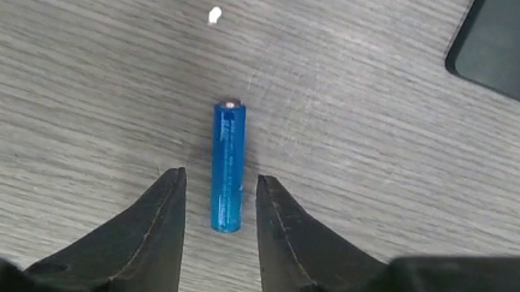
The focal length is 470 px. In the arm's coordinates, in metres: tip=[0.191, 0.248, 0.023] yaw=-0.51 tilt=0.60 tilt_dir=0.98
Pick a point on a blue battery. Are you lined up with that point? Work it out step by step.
Blue battery: pixel (230, 114)
Spot straight below the gripper: (218, 178)
Offset right in the image ~ 0.004 m
Offset up in the image ~ 0.022 m
Image right, in the arm's axes = (cos(yaw), sin(yaw)) = (cos(-0.51), sin(-0.51)) = (0.873, -0.488)
Image up, in the arm's axes = (-sin(yaw), cos(yaw)) = (0.488, 0.873)
Move = offset right * image right + offset up * image up = 0.004 * (0.873, -0.488) + 0.022 * (0.488, 0.873) = (0.014, 0.017) m
Goal = tip + move = (0.191, 0.248) + (0.014, 0.017) = (0.205, 0.265) m
Length of the move = sqrt(0.014**2 + 0.017**2) = 0.022 m
Lined up (within 0.02 m)? 0.022 >= 0.02, so no
